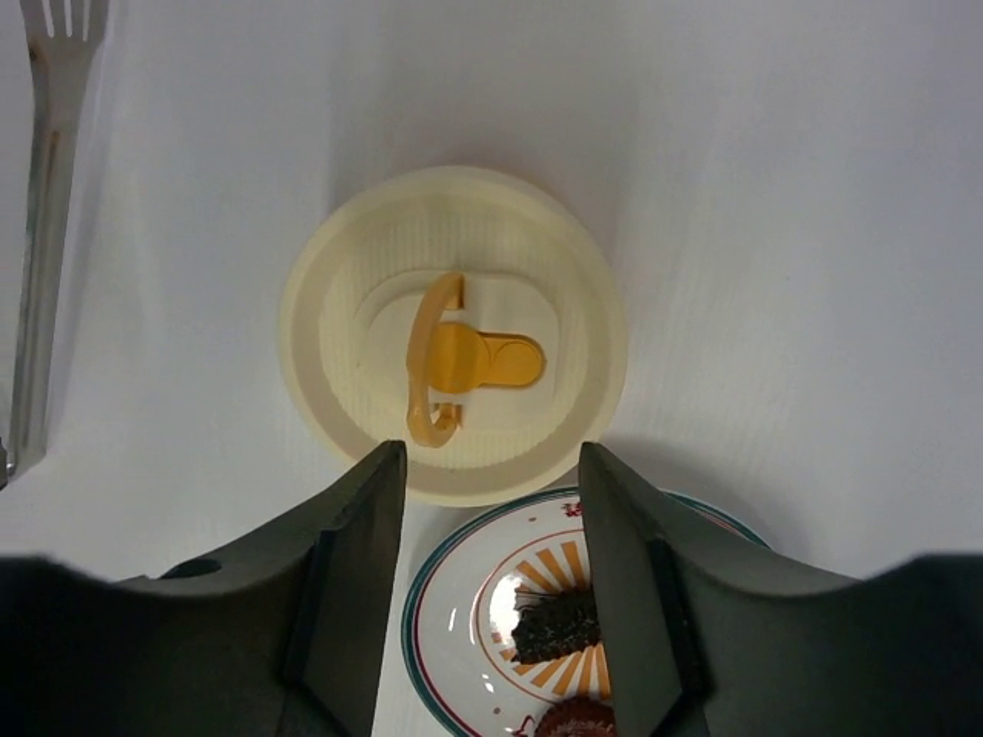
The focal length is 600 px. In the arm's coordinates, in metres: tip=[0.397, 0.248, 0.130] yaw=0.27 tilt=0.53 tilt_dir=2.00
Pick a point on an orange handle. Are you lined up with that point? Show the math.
Orange handle: pixel (464, 363)
Going straight down, the gripper lands at: (507, 379)
Gap right in the picture ≈ -0.014 m
Gap up in the picture ≈ 0.005 m
Picture right, in the arm's axes = (cos(yaw), sin(yaw)) = (cos(0.27), sin(0.27)) = (0.964, 0.267)
Picture up, in the arm's axes = (-sin(yaw), cos(yaw)) = (-0.267, 0.964)
Move = gap right × picture right + gap up × picture up = -0.014 × (0.964, 0.267) + 0.005 × (-0.267, 0.964) = (-0.015, 0.001) m
Target = tip + move = (0.397, 0.248) + (-0.015, 0.001) = (0.382, 0.249) m
Distance to move = √((-0.015)² + 0.001²) = 0.015 m
Lined up (within 0.02 m)? 0.015 < 0.02, so yes
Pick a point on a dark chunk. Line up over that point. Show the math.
Dark chunk: pixel (553, 624)
Going straight down, the gripper lands at: (507, 379)
Gap right in the picture ≈ 0.017 m
Gap up in the picture ≈ -0.147 m
Picture right, in the arm's axes = (cos(yaw), sin(yaw)) = (cos(0.27), sin(0.27)) = (0.964, 0.267)
Picture up, in the arm's axes = (-sin(yaw), cos(yaw)) = (-0.267, 0.964)
Move = gap right × picture right + gap up × picture up = 0.017 × (0.964, 0.267) + (-0.147) × (-0.267, 0.964) = (0.056, -0.137) m
Target = tip + move = (0.397, 0.248) + (0.056, -0.137) = (0.453, 0.111) m
Distance to move = √(0.056² + (-0.137)²) = 0.148 m
Lined up before the move (within 0.02 m)? 0.148 ≥ 0.02, so no
